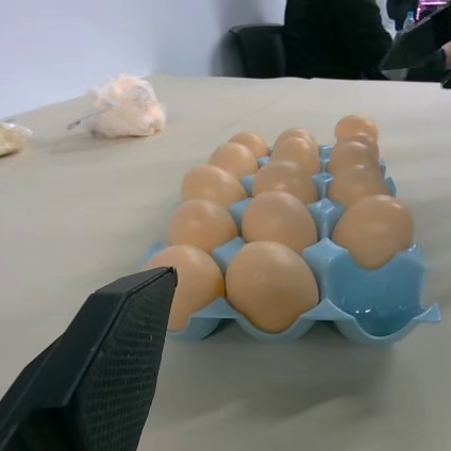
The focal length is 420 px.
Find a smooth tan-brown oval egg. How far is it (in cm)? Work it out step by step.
Location: (272, 287)
Endpoints: (237, 252), (299, 314)
Apparent size = sqrt((299 - 237)^2 + (314 - 252)^2) = 88 px
Real size ≈ 3.3 cm
Distance from the camera = focal length * real size / apparent size = 420 * 3.3 / 88 = 15.8 cm
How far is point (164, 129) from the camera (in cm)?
50.8
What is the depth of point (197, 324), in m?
0.164
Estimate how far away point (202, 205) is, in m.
0.195
